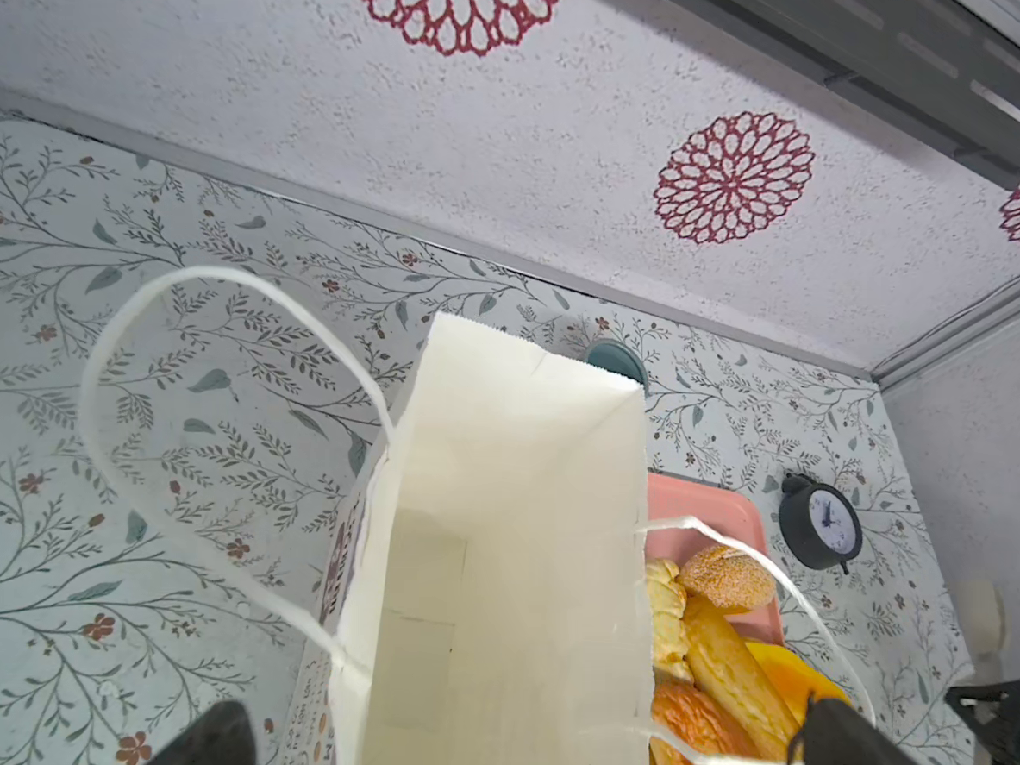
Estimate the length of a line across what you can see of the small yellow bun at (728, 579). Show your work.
True size ≈ 8.1 cm
Edge pixels: (691, 556), (766, 603)
Size in pixels = √((766 − 691)² + (603 − 556)²) = 89 px
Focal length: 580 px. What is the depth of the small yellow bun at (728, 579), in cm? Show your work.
Distance = focal length × true size ÷ size in pixels = 580 × 8.1 ÷ 89 = 52.8 cm
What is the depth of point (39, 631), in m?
0.367
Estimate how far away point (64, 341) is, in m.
0.447
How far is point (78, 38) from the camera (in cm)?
50.1
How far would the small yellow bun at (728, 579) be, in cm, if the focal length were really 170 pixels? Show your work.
Distance = focal length × true size ÷ size in pixels = 170 × 8.1 ÷ 89 = 15.5 cm
